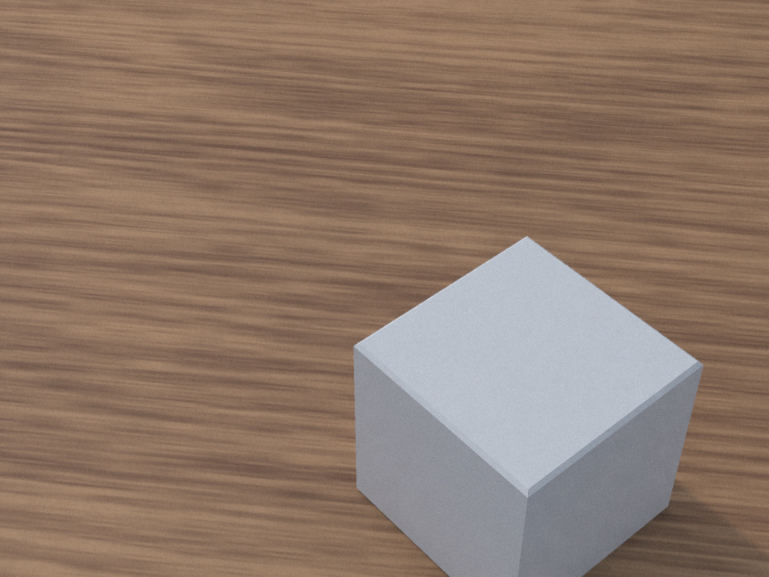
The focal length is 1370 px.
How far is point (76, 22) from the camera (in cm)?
46.3
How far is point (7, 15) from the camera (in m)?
0.465
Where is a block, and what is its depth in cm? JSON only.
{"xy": [521, 420], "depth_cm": 27.5}
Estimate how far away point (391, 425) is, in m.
0.295
